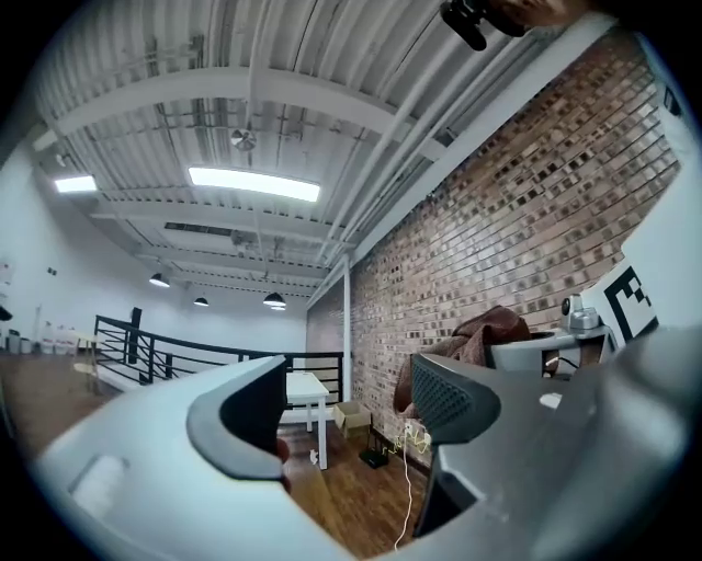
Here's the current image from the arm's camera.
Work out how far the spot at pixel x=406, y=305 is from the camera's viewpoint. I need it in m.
1.457 metres

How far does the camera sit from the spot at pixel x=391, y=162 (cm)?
123.9 centimetres

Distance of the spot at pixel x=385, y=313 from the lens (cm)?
174.5 centimetres

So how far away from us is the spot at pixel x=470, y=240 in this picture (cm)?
93.0 centimetres

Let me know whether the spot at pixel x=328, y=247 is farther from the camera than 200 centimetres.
yep

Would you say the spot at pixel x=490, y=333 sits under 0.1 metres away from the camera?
nope

